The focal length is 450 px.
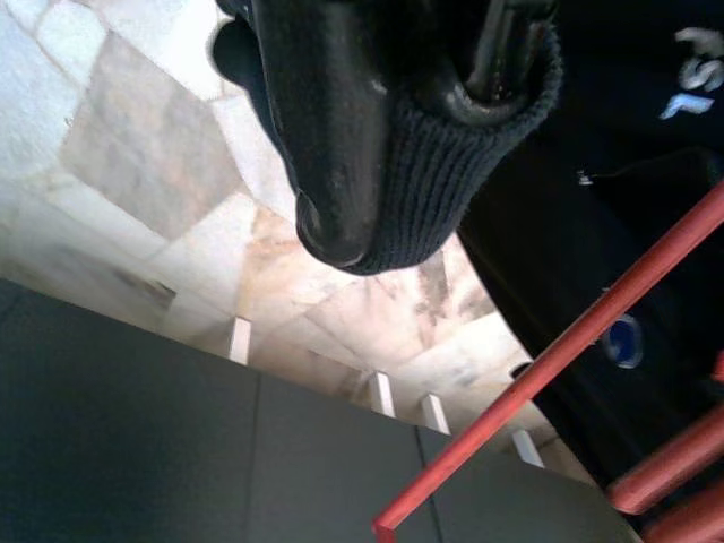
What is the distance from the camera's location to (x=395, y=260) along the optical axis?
0.241 ft

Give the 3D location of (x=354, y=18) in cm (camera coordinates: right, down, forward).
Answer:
(-0.1, -3.3, 5.7)

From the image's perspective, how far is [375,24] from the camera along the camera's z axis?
5.7 cm

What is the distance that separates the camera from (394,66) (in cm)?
6.0

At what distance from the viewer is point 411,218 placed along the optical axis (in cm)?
6.6

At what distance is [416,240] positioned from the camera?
0.227 ft

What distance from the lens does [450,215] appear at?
0.066 meters

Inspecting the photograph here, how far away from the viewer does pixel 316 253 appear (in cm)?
7.8

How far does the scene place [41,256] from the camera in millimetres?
886

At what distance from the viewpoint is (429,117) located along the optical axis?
0.063 metres
